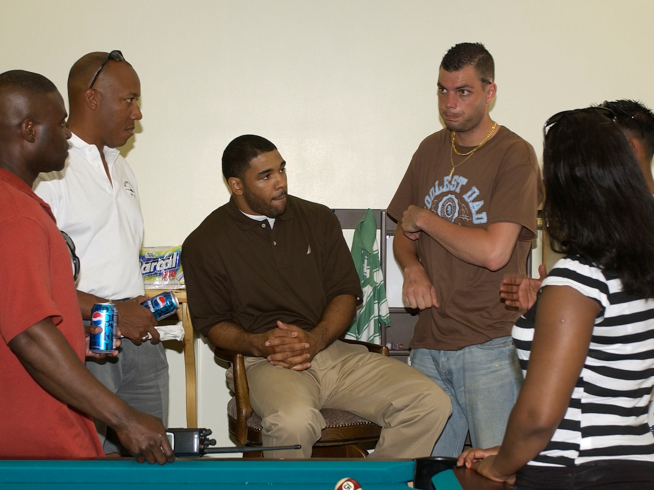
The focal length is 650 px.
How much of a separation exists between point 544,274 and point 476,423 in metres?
0.69

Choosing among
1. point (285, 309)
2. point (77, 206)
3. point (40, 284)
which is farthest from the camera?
point (285, 309)

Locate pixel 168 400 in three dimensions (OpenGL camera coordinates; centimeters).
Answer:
(-77, -76, -317)

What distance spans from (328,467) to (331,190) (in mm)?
2607

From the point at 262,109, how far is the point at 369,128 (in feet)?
2.24

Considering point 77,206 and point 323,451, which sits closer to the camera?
point 77,206

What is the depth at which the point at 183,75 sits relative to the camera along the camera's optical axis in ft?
13.2

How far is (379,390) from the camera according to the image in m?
3.00

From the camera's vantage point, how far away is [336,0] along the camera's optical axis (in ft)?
13.3

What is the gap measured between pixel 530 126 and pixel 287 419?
2470mm

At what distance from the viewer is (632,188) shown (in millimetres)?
1498

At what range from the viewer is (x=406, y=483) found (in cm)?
170

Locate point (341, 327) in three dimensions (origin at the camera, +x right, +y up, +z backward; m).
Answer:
(0.07, -0.41, -3.23)

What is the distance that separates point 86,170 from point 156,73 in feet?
4.71

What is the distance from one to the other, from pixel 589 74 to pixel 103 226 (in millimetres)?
3088

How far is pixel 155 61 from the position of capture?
13.2 ft

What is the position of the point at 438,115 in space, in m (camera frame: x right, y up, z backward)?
(0.70, 0.82, -4.14)

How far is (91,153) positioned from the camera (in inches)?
112

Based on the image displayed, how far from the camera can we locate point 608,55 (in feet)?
13.5

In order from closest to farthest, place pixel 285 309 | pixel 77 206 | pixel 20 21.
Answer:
pixel 77 206, pixel 285 309, pixel 20 21

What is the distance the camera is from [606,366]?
1.45 m

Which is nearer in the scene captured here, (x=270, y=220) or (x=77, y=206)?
(x=77, y=206)

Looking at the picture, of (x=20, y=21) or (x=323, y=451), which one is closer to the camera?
(x=323, y=451)
